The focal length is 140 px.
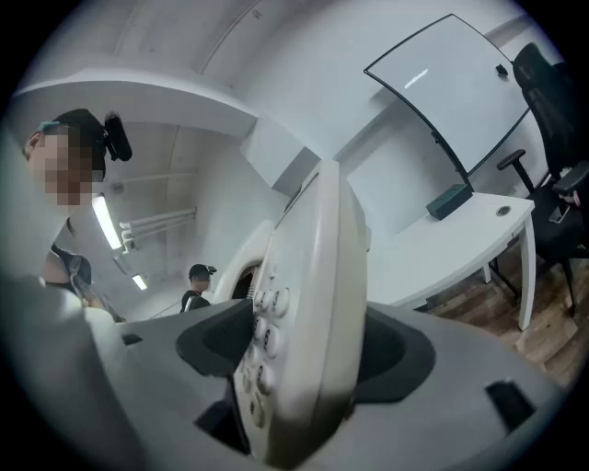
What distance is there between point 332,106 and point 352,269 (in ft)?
3.98

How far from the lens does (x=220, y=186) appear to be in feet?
5.38

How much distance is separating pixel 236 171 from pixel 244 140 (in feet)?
1.61

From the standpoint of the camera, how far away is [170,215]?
1.81 meters

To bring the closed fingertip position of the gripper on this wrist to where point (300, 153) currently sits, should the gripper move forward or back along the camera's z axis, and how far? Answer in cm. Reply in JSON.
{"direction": "forward", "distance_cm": 74.2}

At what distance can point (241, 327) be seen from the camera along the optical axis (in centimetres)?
7.1

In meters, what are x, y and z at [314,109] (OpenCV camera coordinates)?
(0.138, -0.946, 0.849)

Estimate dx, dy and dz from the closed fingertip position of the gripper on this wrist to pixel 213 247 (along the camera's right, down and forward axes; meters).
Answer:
(-1.400, 0.184, 2.040)

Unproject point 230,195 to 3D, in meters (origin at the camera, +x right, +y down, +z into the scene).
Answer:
(-0.807, -0.474, 1.587)

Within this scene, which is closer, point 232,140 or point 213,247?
point 232,140

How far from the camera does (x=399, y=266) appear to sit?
0.56 meters

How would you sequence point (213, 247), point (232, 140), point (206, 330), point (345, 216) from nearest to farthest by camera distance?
point (206, 330) → point (345, 216) → point (232, 140) → point (213, 247)

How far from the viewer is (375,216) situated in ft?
3.11

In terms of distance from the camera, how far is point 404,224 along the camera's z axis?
0.94m

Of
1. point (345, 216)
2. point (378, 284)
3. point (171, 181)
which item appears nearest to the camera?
point (345, 216)

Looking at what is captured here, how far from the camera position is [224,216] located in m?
1.76

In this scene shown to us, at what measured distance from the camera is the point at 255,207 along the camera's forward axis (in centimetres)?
144.8

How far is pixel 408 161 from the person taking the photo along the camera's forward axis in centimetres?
78.9

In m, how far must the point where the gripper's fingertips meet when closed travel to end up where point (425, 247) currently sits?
0.71

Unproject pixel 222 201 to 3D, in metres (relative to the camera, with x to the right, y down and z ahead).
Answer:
(-0.978, -0.436, 1.691)

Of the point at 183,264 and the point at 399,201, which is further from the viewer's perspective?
the point at 183,264

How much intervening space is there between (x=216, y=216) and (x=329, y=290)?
2158 millimetres

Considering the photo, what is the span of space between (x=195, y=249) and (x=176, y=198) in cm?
118.0

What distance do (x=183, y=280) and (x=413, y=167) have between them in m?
5.80

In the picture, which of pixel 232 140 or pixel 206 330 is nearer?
pixel 206 330

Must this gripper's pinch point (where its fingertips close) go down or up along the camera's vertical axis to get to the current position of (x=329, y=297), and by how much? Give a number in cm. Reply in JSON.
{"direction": "up", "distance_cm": 2.7}

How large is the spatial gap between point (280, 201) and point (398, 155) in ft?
3.48
